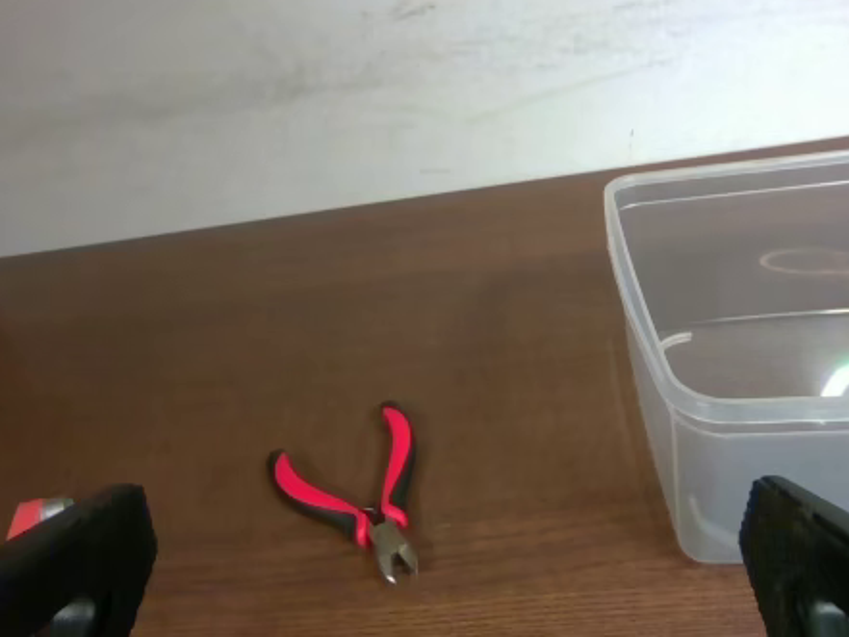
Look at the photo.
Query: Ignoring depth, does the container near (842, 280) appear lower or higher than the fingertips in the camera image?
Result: Higher.
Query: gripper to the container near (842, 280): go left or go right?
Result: Right.
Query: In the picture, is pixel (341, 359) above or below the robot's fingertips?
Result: Above.
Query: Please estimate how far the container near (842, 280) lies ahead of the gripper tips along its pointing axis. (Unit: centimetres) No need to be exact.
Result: Approximately 26cm.
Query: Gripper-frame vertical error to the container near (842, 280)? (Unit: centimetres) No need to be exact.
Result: Down: 8cm.
